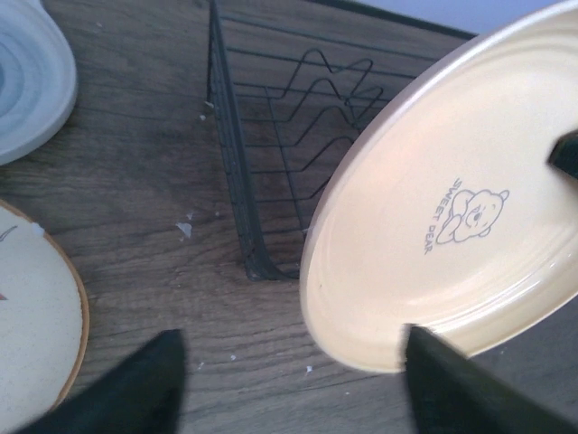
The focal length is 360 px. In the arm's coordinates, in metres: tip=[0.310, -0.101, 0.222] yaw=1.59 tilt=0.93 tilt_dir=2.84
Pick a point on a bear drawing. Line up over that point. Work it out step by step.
Bear drawing: pixel (474, 212)
Where the gripper would land: (188, 371)
Gap right in the picture ≈ 0.106 m
Gap up in the picture ≈ 0.069 m
Picture right, in the arm's axes = (cos(yaw), sin(yaw)) = (cos(1.59), sin(1.59)) = (-0.019, 1.000)
Picture up, in the arm's axes = (-sin(yaw), cos(yaw)) = (-1.000, -0.019)
Move = gap right · picture right + gap up · picture up = 0.106 · (-0.019, 1.000) + 0.069 · (-1.000, -0.019) = (-0.071, 0.105) m
Target = tip + move = (0.310, -0.101) + (-0.071, 0.105) = (0.239, 0.004) m
Distance to move = √((-0.071)² + 0.105²) = 0.127 m
Lined up before the move (within 0.02 m)? 0.127 ≥ 0.02, so no
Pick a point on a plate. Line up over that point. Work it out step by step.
Plate: pixel (444, 228)
Where the gripper would land: (188, 371)
Gap right in the picture ≈ 0.093 m
Gap up in the picture ≈ 0.062 m
Picture right, in the arm's axes = (cos(yaw), sin(yaw)) = (cos(1.59), sin(1.59)) = (-0.019, 1.000)
Picture up, in the arm's axes = (-sin(yaw), cos(yaw)) = (-1.000, -0.019)
Move = gap right · picture right + gap up · picture up = 0.093 · (-0.019, 1.000) + 0.062 · (-1.000, -0.019) = (-0.064, 0.092) m
Target = tip + move = (0.310, -0.101) + (-0.064, 0.092) = (0.246, -0.009) m
Distance to move = √((-0.064)² + 0.092²) = 0.112 m
Lined up before the move (within 0.02 m)? 0.112 ≥ 0.02, so no
